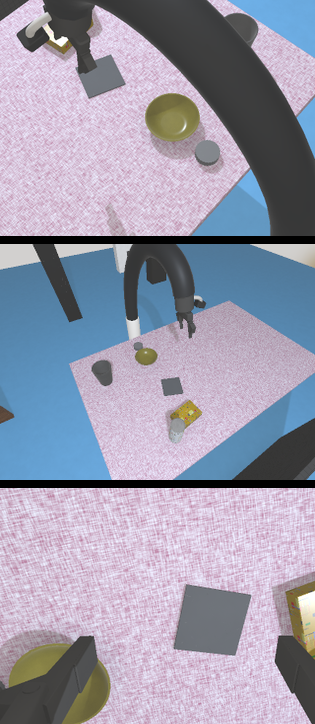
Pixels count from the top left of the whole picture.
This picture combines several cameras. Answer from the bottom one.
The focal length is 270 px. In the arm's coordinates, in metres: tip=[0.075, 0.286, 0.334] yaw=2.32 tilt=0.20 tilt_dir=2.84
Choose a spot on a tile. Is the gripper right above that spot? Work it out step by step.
Tile: pixel (211, 620)
Going straight down, the gripper lands at: (151, 565)
Error right in the image ≈ 0.081 m
Error up in the image ≈ -0.080 m
Image right, in the arm's axes = (cos(yaw), sin(yaw)) = (cos(2.32), sin(2.32)) = (-0.681, 0.732)
Image up, in the arm's axes = (-sin(yaw), cos(yaw)) = (-0.732, -0.681)
Move = error right · image right + error up · image up = 0.081 · (-0.681, 0.732) + (-0.080) · (-0.732, -0.681) = (0.003, 0.114) m
New position = tip + move = (0.075, 0.286) + (0.003, 0.114) = (0.078, 0.400) m
Distance to move = √(0.003² + 0.114²) = 0.114 m
Lined up (within 0.02 m)? 0.114 ≥ 0.02, so no
